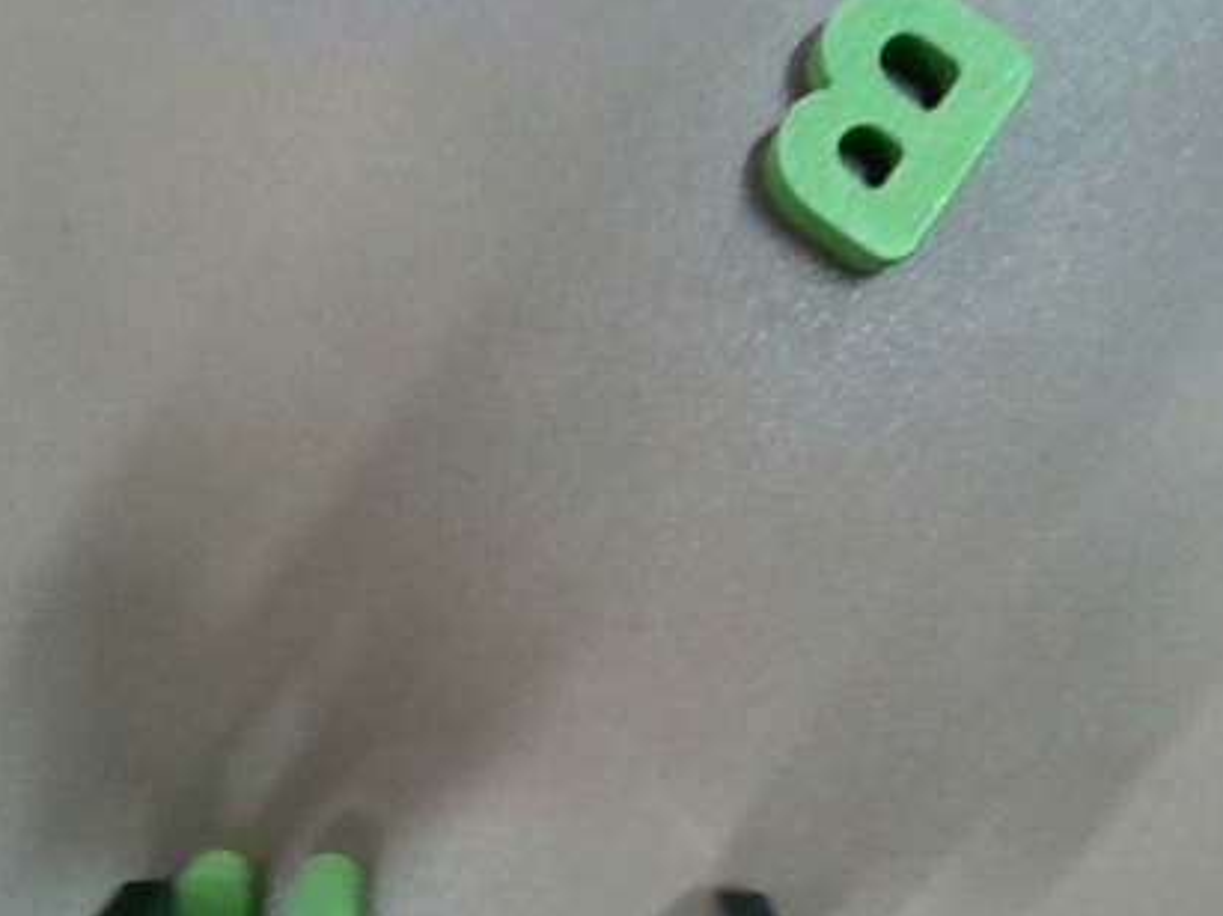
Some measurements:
the small green letter at (x=915, y=78) grasp width (cm):
3.2
